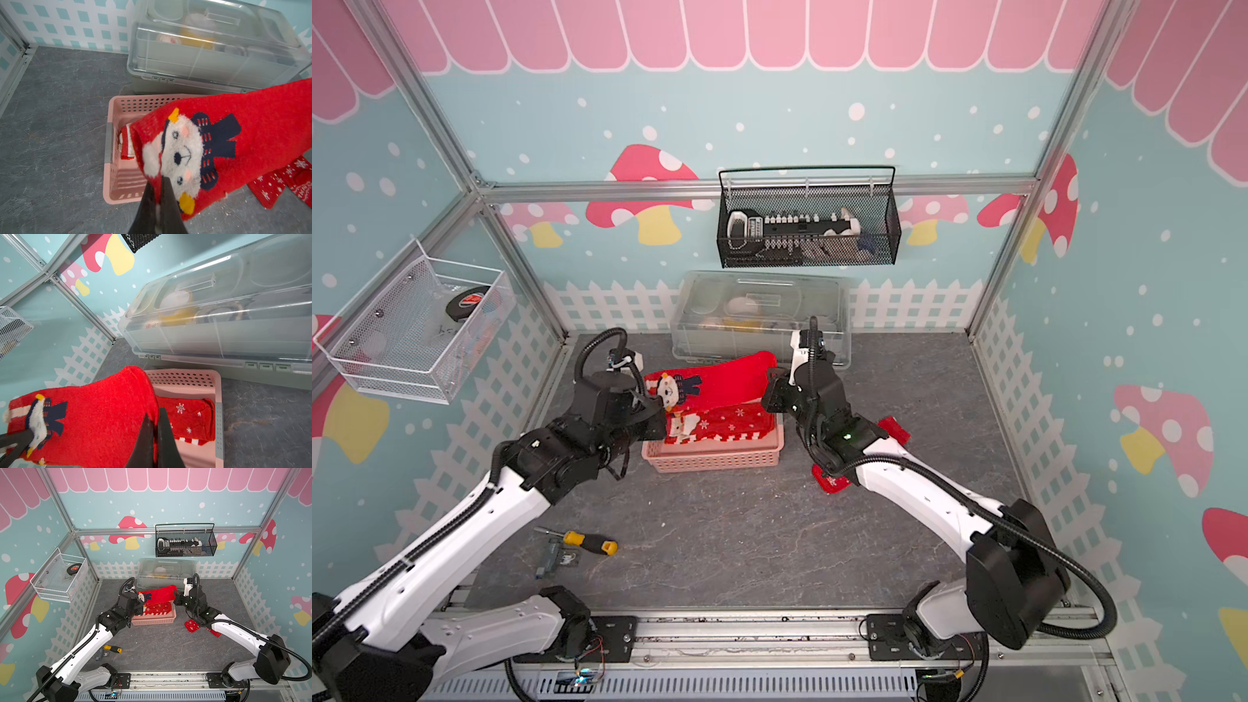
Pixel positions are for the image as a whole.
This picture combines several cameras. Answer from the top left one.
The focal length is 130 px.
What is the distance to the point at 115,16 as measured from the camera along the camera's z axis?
0.42 m

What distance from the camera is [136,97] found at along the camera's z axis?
1.065ft

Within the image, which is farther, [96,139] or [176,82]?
[96,139]

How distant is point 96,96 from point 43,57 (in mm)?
238

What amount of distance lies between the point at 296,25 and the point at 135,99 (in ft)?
2.14

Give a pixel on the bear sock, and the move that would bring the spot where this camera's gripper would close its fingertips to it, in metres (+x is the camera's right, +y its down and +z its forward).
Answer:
[253, 131], offset (0.110, -0.032, 0.053)

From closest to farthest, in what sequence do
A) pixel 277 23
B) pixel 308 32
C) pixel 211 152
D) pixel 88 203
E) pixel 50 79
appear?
1. pixel 211 152
2. pixel 88 203
3. pixel 277 23
4. pixel 50 79
5. pixel 308 32

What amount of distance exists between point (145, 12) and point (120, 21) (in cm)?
23.7

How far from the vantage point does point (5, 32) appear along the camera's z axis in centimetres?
42.3

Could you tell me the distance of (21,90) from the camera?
382mm

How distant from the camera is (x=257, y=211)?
13.15 inches

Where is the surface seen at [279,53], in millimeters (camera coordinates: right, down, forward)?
(269, -130, 276)

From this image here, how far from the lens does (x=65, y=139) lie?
34.2cm

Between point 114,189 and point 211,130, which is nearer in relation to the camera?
point 211,130

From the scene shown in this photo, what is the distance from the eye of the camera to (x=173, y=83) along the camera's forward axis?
1.057 ft

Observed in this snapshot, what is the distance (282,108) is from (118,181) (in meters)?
0.33

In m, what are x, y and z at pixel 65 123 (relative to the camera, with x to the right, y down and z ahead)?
(-0.245, 0.017, 0.358)

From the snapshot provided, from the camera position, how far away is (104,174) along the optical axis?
24.6 centimetres
